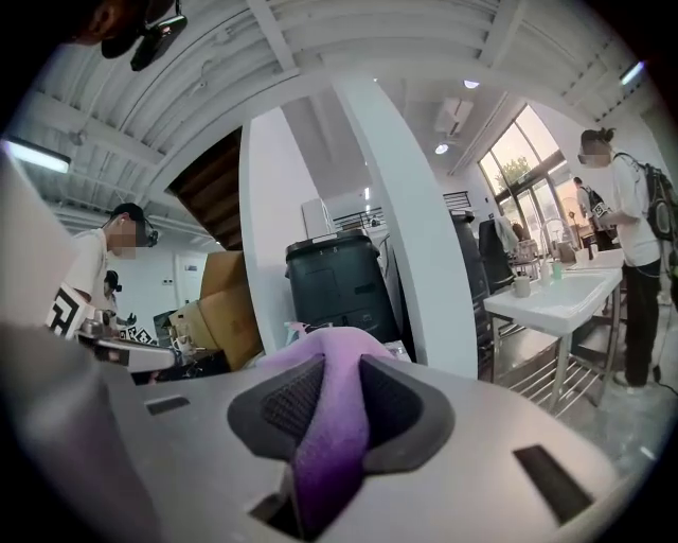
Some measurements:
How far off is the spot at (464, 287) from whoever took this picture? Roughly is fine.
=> From the viewpoint of this photo, the spot at (464, 287) is 50cm away.
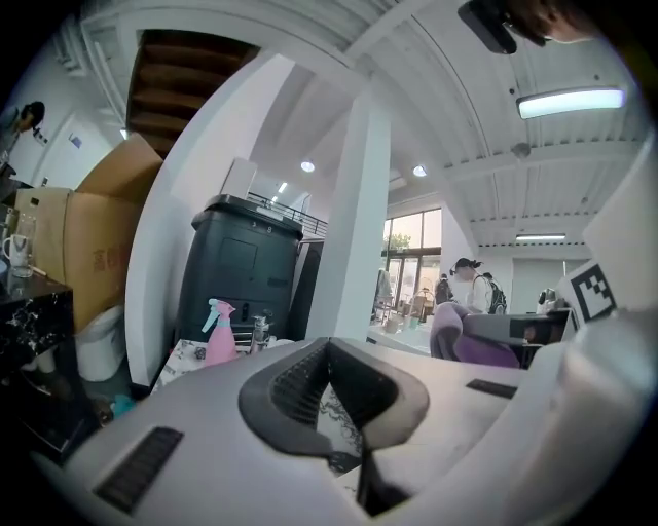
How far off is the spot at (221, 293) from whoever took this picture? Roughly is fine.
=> From the viewpoint of this photo, the spot at (221, 293) is 58cm away.
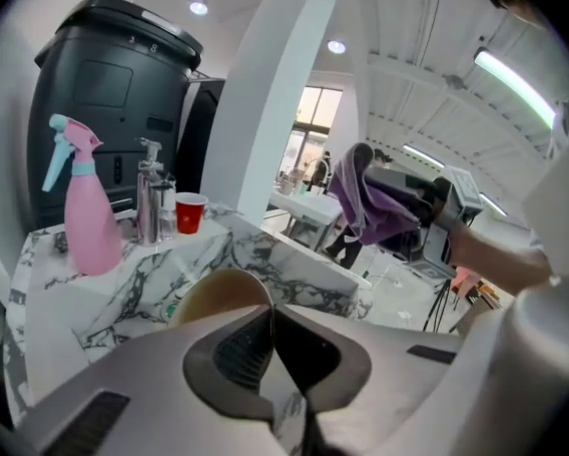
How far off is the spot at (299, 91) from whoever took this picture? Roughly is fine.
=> From the viewpoint of this photo, the spot at (299, 91) is 48cm away.
